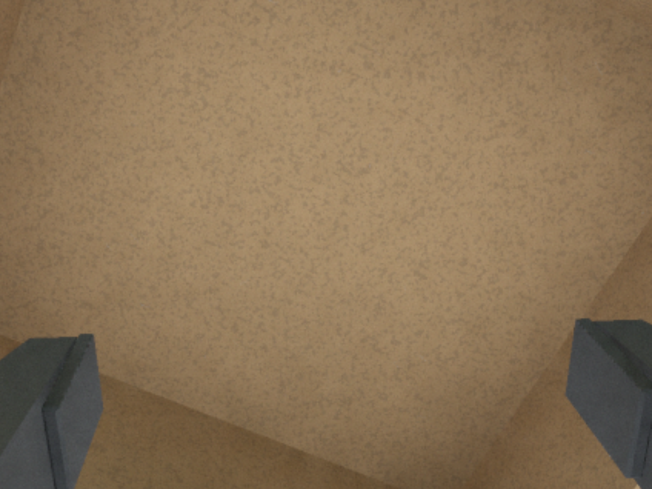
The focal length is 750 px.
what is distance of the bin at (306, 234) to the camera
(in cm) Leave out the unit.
18.7
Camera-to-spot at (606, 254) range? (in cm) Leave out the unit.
19.2
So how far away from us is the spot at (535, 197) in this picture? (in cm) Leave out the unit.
18.6
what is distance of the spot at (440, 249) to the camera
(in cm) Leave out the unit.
19.0
